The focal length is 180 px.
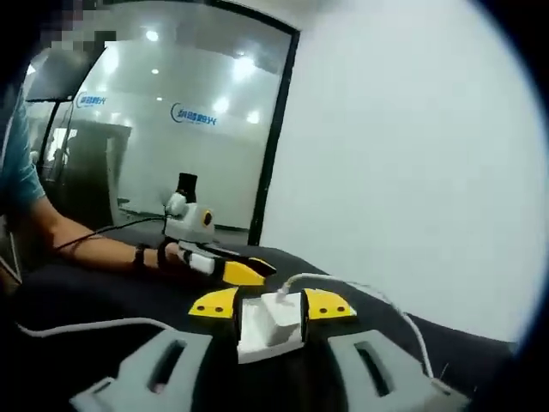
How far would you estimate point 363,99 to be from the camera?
0.473 meters

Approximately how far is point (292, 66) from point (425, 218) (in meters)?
1.163

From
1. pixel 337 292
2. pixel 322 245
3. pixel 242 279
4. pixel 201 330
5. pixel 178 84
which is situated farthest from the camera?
pixel 178 84

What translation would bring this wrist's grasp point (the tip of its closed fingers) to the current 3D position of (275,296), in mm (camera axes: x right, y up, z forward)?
(-9, -41, 44)

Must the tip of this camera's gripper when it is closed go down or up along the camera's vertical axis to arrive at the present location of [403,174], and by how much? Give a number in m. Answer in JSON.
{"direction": "up", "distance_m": 0.126}

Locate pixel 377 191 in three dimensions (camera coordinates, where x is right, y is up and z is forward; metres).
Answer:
(0.272, 0.032, 0.417)

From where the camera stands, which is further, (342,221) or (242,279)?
(342,221)

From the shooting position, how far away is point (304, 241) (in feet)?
2.150

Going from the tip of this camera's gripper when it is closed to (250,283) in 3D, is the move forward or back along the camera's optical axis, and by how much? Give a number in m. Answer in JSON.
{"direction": "forward", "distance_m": 0.094}

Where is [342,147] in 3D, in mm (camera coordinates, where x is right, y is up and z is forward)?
(228, 188, 548)

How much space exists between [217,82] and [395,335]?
1.174 metres

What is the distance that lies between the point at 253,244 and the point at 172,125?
2.485ft

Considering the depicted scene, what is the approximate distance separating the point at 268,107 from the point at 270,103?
0.106 ft

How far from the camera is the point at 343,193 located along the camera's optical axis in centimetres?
52.5

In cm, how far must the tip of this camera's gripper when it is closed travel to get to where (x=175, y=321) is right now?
17.6

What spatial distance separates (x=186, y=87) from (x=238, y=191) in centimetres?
64.1

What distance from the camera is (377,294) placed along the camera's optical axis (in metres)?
0.356

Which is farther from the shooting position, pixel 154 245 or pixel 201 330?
pixel 154 245

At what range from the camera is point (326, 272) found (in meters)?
0.530

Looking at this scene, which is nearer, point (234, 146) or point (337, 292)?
point (337, 292)

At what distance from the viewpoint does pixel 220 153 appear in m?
0.868

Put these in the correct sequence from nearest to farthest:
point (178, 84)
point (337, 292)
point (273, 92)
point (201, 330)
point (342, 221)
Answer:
point (201, 330), point (337, 292), point (342, 221), point (178, 84), point (273, 92)

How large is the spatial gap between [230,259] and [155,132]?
0.808 m

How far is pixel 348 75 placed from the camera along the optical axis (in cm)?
53.1

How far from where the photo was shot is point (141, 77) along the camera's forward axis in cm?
58.1

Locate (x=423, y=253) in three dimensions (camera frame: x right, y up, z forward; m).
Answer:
(0.320, -0.106, 0.278)

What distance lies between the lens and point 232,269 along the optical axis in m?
0.226
